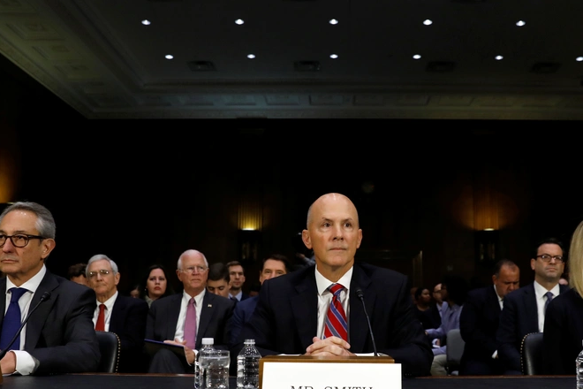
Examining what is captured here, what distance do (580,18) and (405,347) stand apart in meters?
7.52

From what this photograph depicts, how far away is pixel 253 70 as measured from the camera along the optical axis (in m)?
11.0

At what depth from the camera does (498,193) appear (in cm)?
1244

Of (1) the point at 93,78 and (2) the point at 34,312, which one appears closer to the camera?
(2) the point at 34,312

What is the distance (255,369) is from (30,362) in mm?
775

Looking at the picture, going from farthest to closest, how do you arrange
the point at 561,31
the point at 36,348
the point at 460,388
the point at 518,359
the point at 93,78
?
1. the point at 93,78
2. the point at 561,31
3. the point at 518,359
4. the point at 36,348
5. the point at 460,388

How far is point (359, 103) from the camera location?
12079mm

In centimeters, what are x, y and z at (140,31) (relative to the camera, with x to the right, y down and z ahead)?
(-199, -216, 957)

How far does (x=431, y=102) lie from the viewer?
1196 centimetres

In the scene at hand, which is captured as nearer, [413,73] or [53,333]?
[53,333]

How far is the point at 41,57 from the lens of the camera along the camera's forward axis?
9995 mm

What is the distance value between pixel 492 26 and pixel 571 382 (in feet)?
25.0

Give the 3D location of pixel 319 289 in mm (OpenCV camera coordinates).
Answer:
(108, 366, 2779)

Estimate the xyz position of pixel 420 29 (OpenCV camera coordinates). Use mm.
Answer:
(1690, -2153, 9259)

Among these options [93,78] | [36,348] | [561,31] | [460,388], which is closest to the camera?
[460,388]

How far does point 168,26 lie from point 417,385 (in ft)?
26.2

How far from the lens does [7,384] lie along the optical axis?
2.14m

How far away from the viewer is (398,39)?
379 inches

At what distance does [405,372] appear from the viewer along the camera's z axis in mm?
2472

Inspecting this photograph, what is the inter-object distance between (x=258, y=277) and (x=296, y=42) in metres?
4.27

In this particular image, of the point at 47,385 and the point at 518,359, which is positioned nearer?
the point at 47,385

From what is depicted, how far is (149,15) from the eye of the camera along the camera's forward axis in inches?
357

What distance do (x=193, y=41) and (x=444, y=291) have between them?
4.82 meters
